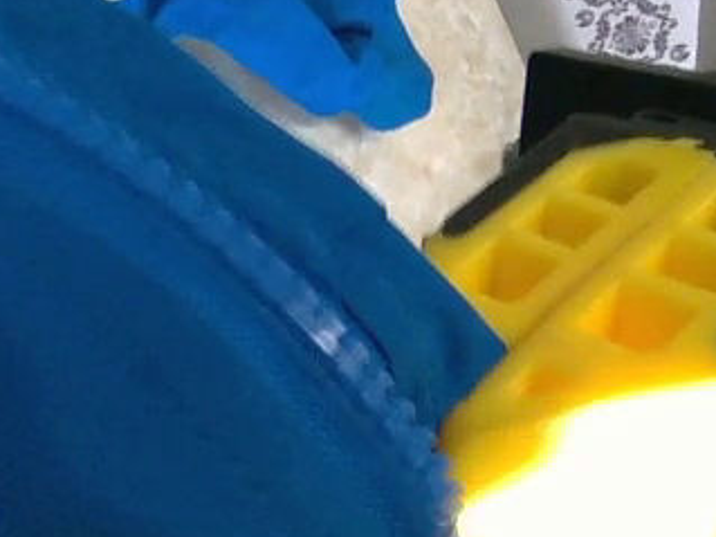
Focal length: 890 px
how far away is the point at (463, 216) from the camera in this shot
I need it in cm. Answer in a sentence.
The camera is 13.2 centimetres from the point at (463, 216).
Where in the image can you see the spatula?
I can't answer that: there isn't a spatula in the photo.
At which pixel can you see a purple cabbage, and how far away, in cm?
No purple cabbage in view, so I can't say.
the zipper teeth located at (315, 342) vs the point at (557, 138), which is further away
Answer in a sentence.
I'd go with the point at (557, 138).
